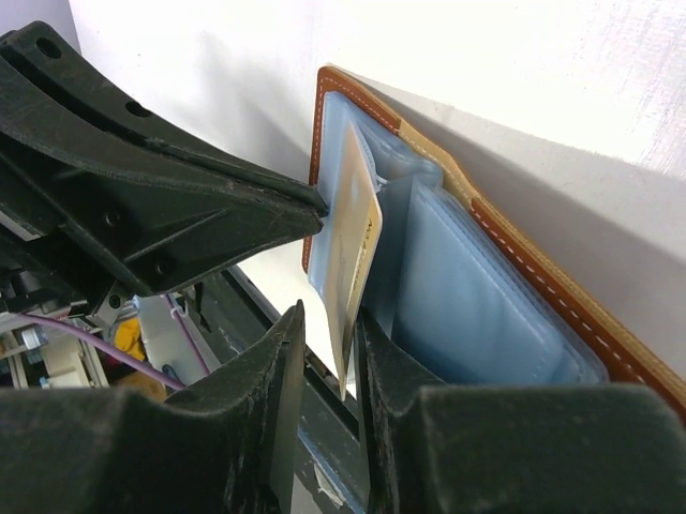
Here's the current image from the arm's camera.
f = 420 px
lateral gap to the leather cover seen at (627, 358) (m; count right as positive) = +0.063
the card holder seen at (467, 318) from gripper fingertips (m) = 0.058
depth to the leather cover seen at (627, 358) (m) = 0.084
